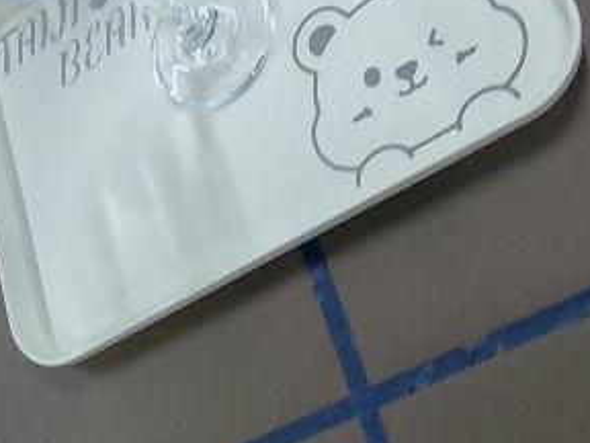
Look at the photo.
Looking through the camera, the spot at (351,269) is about 411 mm away.
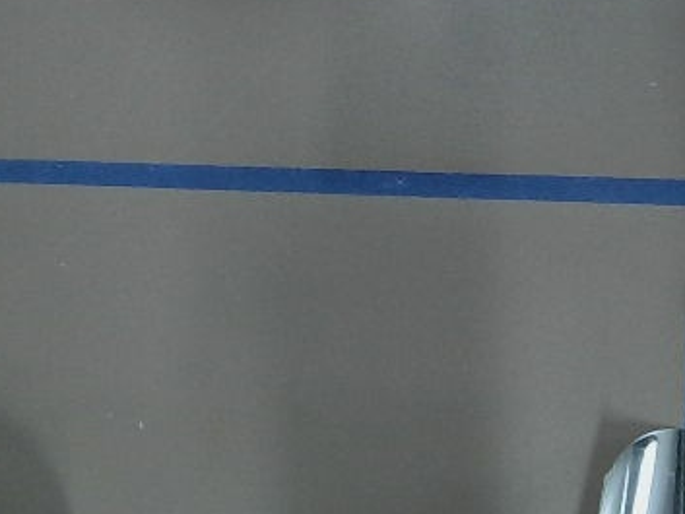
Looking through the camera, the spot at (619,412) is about 336 mm away.
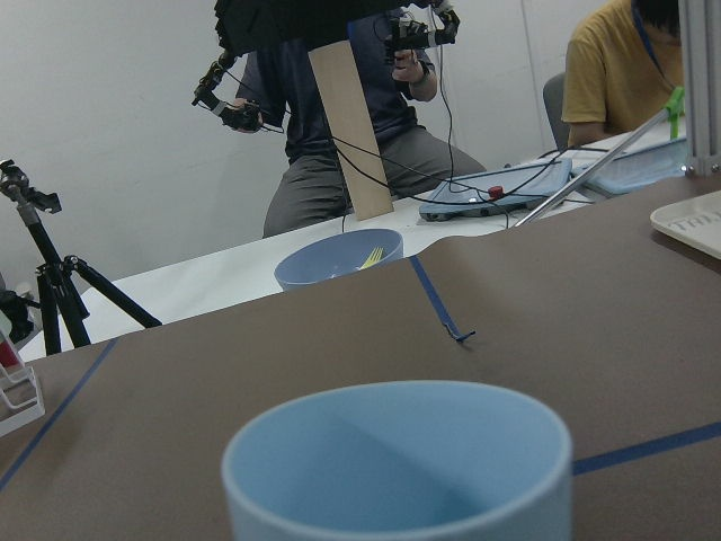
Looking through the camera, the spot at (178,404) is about 485 mm away.
